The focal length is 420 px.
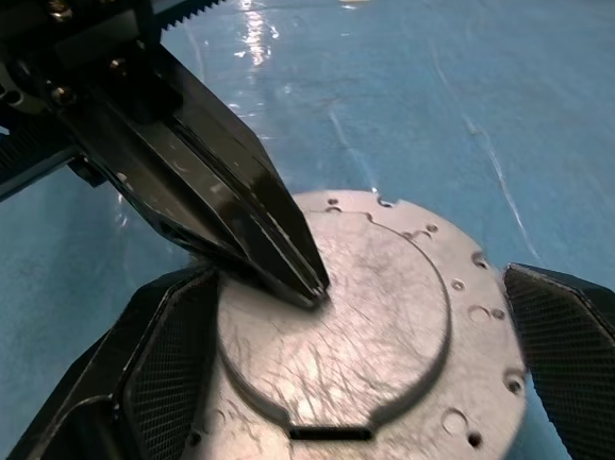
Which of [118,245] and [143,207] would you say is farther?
[118,245]

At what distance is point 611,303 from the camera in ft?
0.234

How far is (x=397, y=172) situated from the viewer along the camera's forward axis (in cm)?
20.0

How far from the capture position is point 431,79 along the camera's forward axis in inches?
10.03

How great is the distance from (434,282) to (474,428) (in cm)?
3.1

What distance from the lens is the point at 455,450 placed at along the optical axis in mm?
76

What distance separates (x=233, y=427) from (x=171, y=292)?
0.028m

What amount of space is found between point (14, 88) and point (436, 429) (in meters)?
0.111

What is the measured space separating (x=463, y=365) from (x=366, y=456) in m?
0.027

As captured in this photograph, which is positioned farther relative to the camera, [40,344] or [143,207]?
[40,344]

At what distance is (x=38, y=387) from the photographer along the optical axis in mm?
135

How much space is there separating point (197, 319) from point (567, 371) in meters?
0.071

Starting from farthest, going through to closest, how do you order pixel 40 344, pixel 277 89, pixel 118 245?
pixel 277 89
pixel 118 245
pixel 40 344

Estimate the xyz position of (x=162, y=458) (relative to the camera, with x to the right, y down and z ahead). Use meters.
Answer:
(-0.023, 0.037, 0.066)

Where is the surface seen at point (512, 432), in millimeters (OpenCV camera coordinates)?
(40, 40, 80)

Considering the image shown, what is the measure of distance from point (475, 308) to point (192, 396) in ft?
0.208

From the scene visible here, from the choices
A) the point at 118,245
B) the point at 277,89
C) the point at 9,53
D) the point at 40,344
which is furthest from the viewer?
the point at 277,89

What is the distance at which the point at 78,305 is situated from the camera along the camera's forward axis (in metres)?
0.155

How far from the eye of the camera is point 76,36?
0.089m

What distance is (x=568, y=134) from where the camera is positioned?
21.8 centimetres

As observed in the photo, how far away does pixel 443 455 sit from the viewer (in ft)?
0.247

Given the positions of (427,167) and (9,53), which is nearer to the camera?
(9,53)

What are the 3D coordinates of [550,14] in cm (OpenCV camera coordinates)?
(18.5, -16.5, 31.4)
